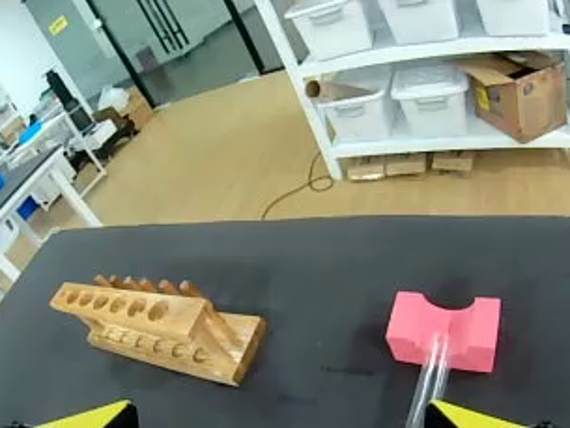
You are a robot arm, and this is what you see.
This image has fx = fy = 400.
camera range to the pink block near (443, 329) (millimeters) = 261
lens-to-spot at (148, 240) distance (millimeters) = 580
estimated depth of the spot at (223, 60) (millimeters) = 3741
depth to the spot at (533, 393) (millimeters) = 218
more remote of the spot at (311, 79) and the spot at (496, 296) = spot at (311, 79)
